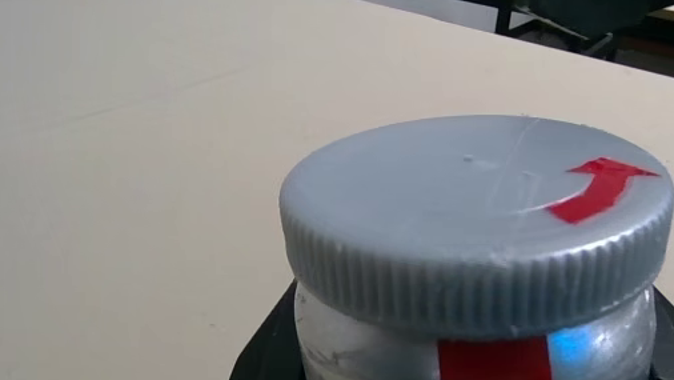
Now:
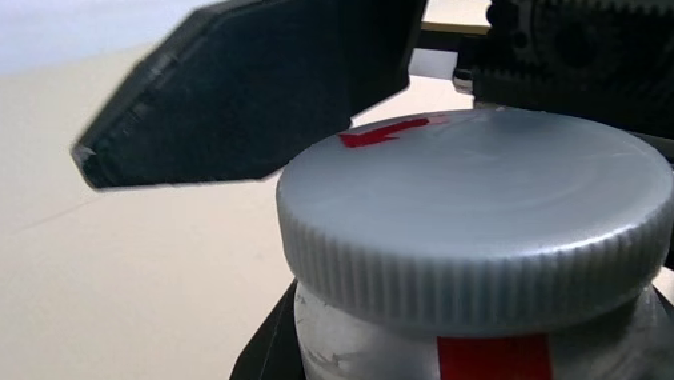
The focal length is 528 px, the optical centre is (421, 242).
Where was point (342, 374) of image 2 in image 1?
moved
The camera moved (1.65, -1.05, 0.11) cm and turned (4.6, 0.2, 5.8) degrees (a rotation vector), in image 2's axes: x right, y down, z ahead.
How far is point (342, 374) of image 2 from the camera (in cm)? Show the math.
Same point in image 1: it moved, so can't triangulate
Estimated depth ≈ 7.4 cm
